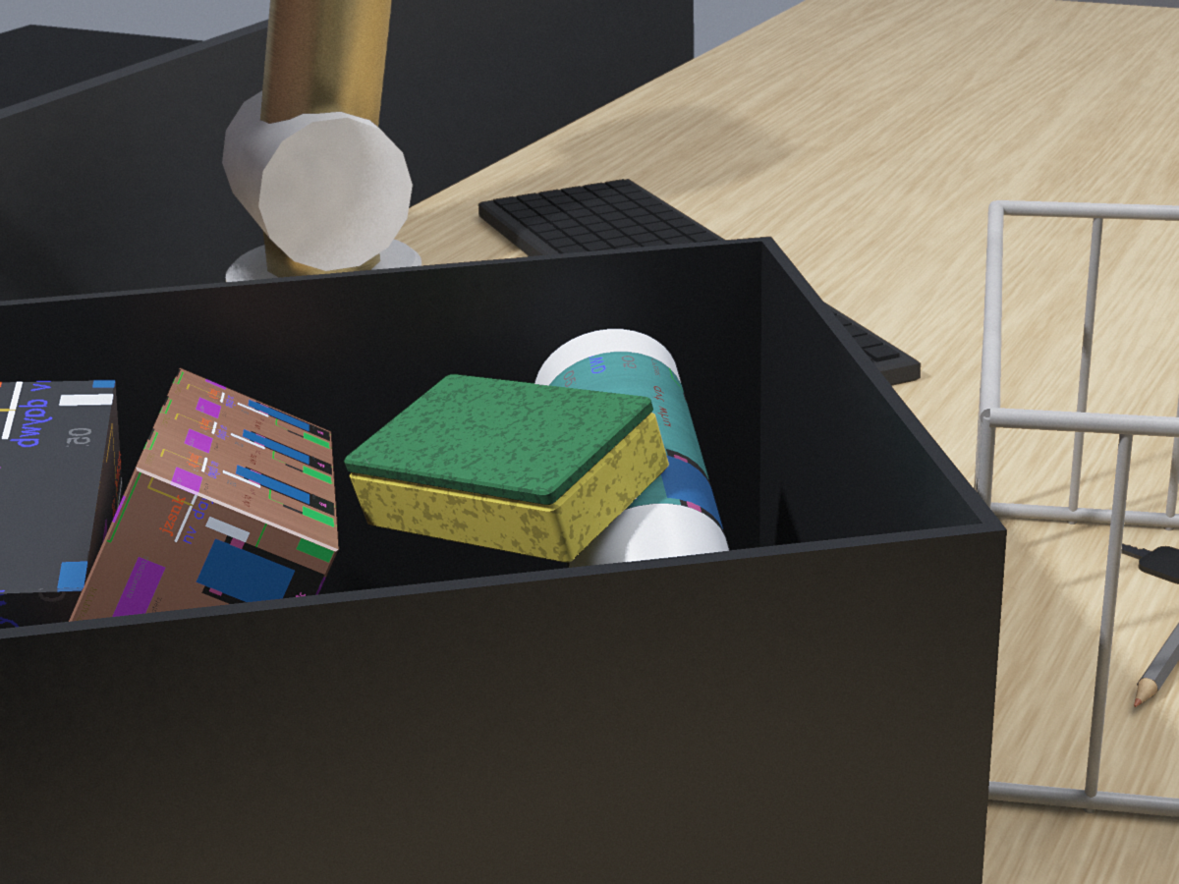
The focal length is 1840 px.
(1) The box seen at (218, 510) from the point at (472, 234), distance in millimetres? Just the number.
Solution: 836
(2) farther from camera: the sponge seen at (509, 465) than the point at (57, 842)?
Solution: Yep.
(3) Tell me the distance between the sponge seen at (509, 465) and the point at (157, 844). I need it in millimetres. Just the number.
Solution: 191
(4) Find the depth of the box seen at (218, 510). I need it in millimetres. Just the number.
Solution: 595
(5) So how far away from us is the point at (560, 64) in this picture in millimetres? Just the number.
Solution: 2053
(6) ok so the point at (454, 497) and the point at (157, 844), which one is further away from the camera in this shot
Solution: point at (454, 497)
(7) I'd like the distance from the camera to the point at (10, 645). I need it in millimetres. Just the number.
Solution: 544
